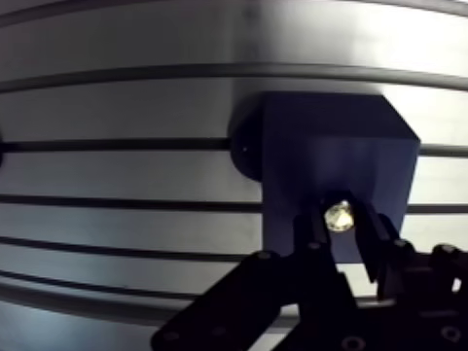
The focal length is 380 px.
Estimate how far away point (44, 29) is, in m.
0.20
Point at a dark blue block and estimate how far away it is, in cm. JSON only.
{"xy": [341, 142], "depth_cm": 16.5}
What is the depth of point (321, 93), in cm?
22.2
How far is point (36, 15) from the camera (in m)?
0.20
